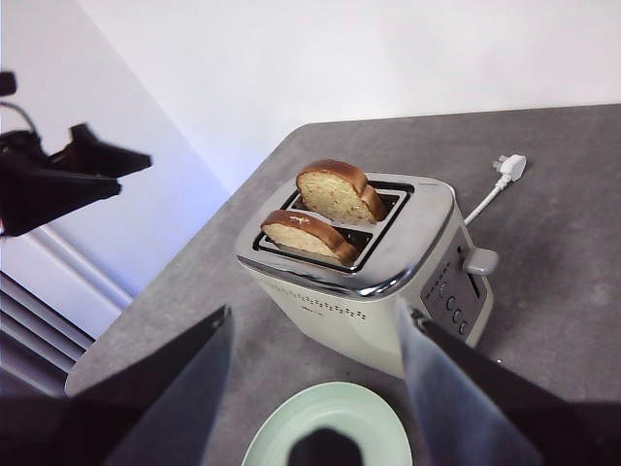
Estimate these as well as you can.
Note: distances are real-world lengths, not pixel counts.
Please give distance of point [396, 310] from point [38, 80].

It's about 138.3 centimeters.

What's the additional depth of point [120, 316] compared with point [567, 334]?

Around 44.5 centimeters, I think.

Where along the depth axis is point [396, 310], counting from the camera?

Depth: 37.9 centimeters.

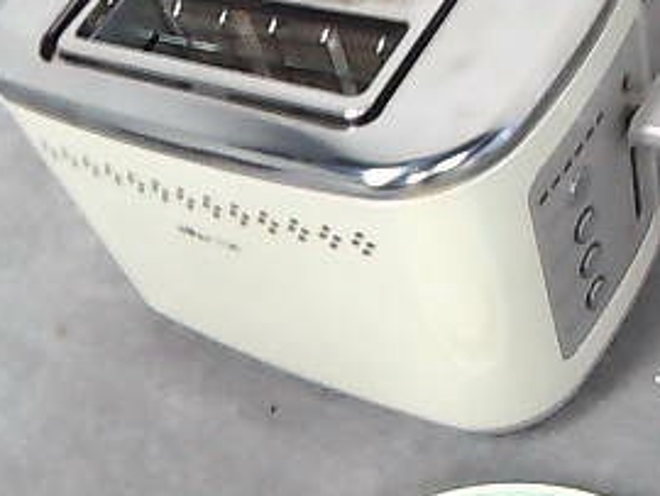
Please give distance of point [460, 287] from point [167, 204].

It's about 12.5 centimeters.

Where along the depth axis is point [590, 360], counting from the camera?

Depth: 46.8 centimeters.

